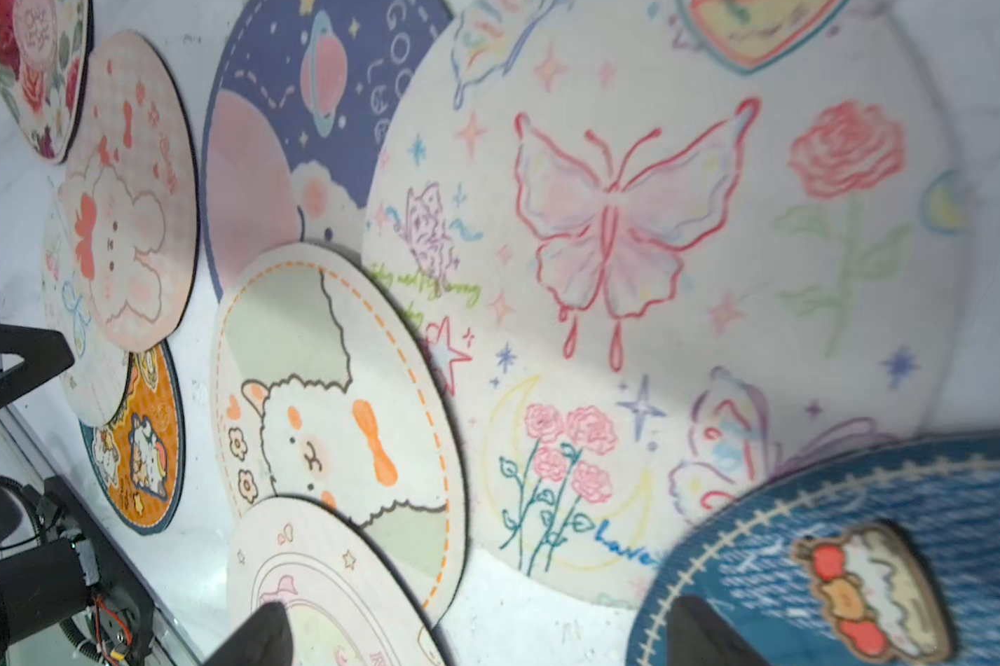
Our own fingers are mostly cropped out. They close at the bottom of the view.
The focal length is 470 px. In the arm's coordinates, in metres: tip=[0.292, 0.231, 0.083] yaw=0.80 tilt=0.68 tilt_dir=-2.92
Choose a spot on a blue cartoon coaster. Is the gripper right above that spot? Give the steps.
Blue cartoon coaster: at (933, 578)
Where the gripper would land: (597, 509)
Offset right in the image ~ 0.079 m
Offset up in the image ~ 0.003 m
Image right, in the arm's axes = (cos(yaw), sin(yaw)) = (cos(0.80), sin(0.80)) = (0.697, 0.717)
Image up, in the arm's axes = (-sin(yaw), cos(yaw)) = (-0.717, 0.697)
Move = offset right * image right + offset up * image up = 0.079 * (0.697, 0.717) + 0.003 * (-0.717, 0.697) = (0.053, 0.059) m
Target = tip + move = (0.292, 0.231) + (0.053, 0.059) = (0.345, 0.290) m
Length of the move = sqrt(0.053**2 + 0.059**2) = 0.079 m
Lined up (within 0.02 m)? 0.079 >= 0.02, so no
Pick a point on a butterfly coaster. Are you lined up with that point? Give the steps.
Butterfly coaster: at (662, 251)
Where the gripper would land: (597, 509)
Offset right in the image ~ 0.017 m
Offset up in the image ~ 0.075 m
Image right, in the arm's axes = (cos(yaw), sin(yaw)) = (cos(0.80), sin(0.80)) = (0.697, 0.717)
Image up, in the arm's axes = (-sin(yaw), cos(yaw)) = (-0.717, 0.697)
Move = offset right * image right + offset up * image up = 0.017 * (0.697, 0.717) + 0.075 * (-0.717, 0.697) = (-0.042, 0.064) m
Target = tip + move = (0.292, 0.231) + (-0.042, 0.064) = (0.250, 0.295) m
Length of the move = sqrt((-0.042)**2 + 0.064**2) = 0.077 m
Lined up (within 0.02 m)? 0.077 >= 0.02, so no
